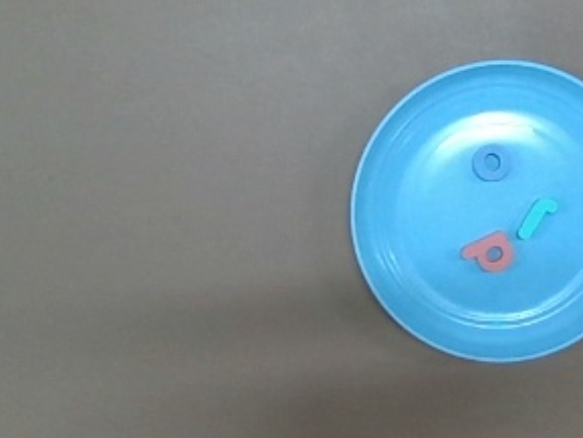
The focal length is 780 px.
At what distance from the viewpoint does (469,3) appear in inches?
19.90

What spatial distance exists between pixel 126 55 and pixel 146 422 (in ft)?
0.824

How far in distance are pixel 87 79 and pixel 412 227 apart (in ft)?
0.774

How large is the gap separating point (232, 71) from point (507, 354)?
0.261 metres

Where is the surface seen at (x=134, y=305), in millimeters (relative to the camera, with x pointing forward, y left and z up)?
(553, 106, -59)

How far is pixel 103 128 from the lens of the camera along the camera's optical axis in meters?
0.542

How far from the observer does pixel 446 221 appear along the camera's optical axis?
1.696ft

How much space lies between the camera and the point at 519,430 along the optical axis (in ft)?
1.744

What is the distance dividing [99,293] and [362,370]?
18.7 centimetres

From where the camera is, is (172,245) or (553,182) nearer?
(553,182)

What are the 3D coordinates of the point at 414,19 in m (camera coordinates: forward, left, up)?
(0.511, -0.081, 0.132)

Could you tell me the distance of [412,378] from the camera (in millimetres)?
536

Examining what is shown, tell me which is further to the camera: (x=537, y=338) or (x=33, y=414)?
(x=33, y=414)

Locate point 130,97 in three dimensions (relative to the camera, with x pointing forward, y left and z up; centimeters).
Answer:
(53.8, 10.5, 8.0)

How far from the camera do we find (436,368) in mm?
534

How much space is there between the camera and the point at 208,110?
20.98 inches

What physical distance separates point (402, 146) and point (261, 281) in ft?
0.437

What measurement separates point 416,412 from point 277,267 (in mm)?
140

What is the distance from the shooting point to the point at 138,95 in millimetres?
537

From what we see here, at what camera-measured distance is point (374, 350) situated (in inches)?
21.16

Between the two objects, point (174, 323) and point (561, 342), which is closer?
point (561, 342)
